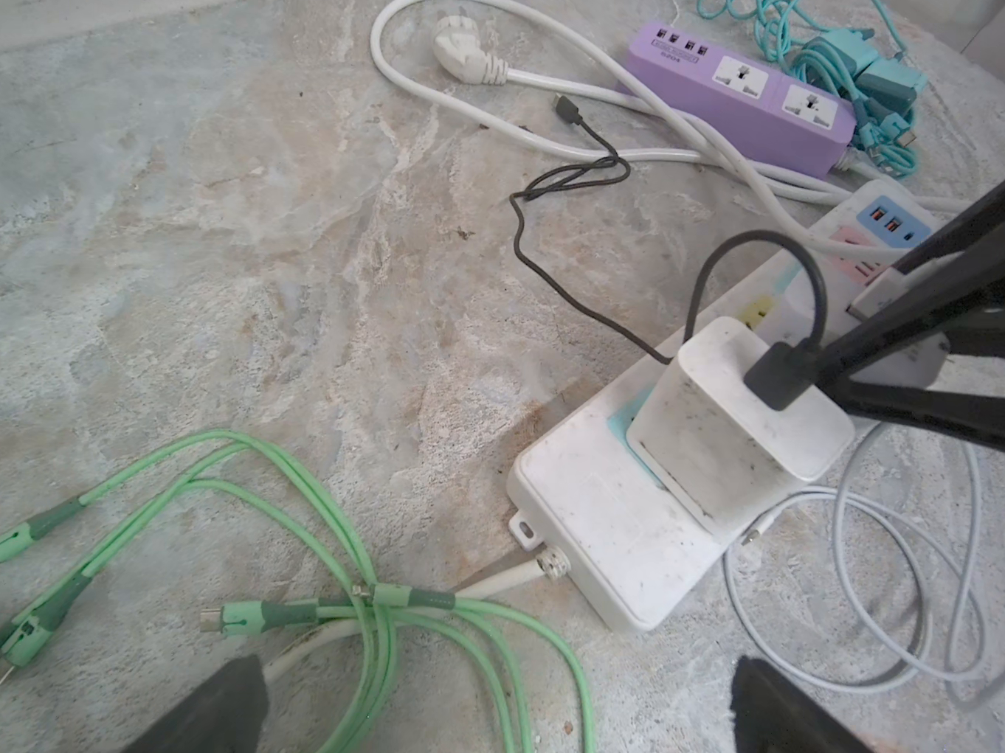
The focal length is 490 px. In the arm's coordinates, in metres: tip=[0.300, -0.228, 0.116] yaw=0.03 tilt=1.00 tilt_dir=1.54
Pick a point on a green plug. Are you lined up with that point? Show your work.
Green plug: at (10, 544)
Where the gripper would land if lowered straight down: (464, 698)
Error right in the picture ~ -0.177 m
Error up in the picture ~ 0.050 m
Picture right, in the arm's axes = (cos(yaw), sin(yaw)) = (cos(0.03), sin(0.03)) = (1.000, 0.030)
Picture up, in the arm's axes = (-sin(yaw), cos(yaw)) = (-0.030, 1.000)
Move = error right * picture right + error up * picture up = -0.177 * (1.000, 0.030) + 0.050 * (-0.030, 1.000) = (-0.178, 0.045) m
Goal = tip + move = (0.300, -0.228) + (-0.178, 0.045) = (0.122, -0.183) m
Length of the move = sqrt((-0.178)**2 + 0.045**2) = 0.184 m
Lined up (within 0.02 m)? 0.184 >= 0.02, so no
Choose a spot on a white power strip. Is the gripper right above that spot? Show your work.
White power strip: at (595, 507)
Where the gripper would land if lowered straight down: (464, 698)
Error right in the picture ~ 0.049 m
Error up in the picture ~ 0.060 m
Picture right, in the arm's axes = (cos(yaw), sin(yaw)) = (cos(0.03), sin(0.03)) = (1.000, 0.030)
Picture up, in the arm's axes = (-sin(yaw), cos(yaw)) = (-0.030, 1.000)
Move = error right * picture right + error up * picture up = 0.049 * (1.000, 0.030) + 0.060 * (-0.030, 1.000) = (0.047, 0.061) m
Goal = tip + move = (0.300, -0.228) + (0.047, 0.061) = (0.347, -0.167) m
Length of the move = sqrt(0.047**2 + 0.061**2) = 0.077 m
Lined up (within 0.02 m)? 0.077 >= 0.02, so no
